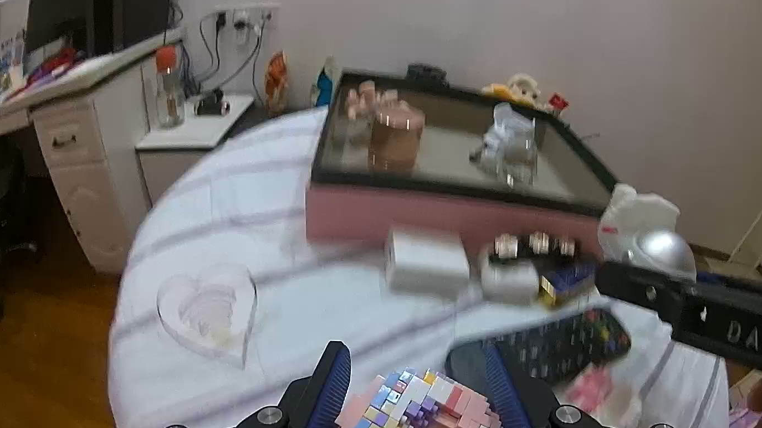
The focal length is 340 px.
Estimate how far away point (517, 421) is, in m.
0.077
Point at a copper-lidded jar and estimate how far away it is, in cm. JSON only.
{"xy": [394, 146], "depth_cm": 28.4}
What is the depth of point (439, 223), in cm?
22.9
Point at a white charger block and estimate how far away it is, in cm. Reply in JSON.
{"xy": [422, 261], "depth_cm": 20.9}
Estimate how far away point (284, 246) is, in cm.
21.6
